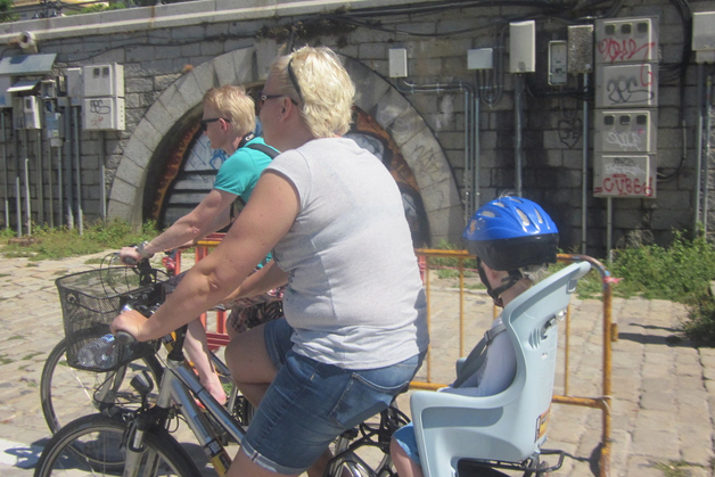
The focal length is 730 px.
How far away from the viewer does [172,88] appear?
1118 cm

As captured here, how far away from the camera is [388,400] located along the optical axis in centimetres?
220

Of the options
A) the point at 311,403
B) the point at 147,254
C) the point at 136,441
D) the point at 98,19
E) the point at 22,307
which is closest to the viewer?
the point at 311,403

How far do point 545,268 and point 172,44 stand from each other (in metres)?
10.1

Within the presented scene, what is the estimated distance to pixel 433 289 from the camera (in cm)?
786

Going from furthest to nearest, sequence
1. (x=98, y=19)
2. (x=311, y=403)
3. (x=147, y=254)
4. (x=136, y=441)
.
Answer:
(x=98, y=19)
(x=147, y=254)
(x=136, y=441)
(x=311, y=403)

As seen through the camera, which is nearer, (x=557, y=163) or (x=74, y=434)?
(x=74, y=434)

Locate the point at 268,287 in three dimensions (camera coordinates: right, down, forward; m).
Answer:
(-0.34, 0.19, 2.82)

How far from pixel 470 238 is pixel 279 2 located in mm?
8924

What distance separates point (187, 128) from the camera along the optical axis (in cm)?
1150

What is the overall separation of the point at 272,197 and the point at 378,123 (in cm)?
791

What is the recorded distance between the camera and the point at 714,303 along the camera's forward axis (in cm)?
633

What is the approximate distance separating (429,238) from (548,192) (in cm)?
170

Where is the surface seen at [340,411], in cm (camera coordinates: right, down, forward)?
(-5, 51, 213)

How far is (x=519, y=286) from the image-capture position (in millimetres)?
2134

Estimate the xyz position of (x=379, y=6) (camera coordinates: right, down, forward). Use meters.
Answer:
(0.29, -3.04, 9.56)

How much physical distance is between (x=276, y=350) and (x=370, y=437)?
0.45m

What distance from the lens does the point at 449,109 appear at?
9307mm

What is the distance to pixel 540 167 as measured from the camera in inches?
349

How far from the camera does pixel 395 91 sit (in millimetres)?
9557

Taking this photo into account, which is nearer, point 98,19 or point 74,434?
point 74,434

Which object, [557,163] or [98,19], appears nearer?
[557,163]

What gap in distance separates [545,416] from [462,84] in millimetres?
7518
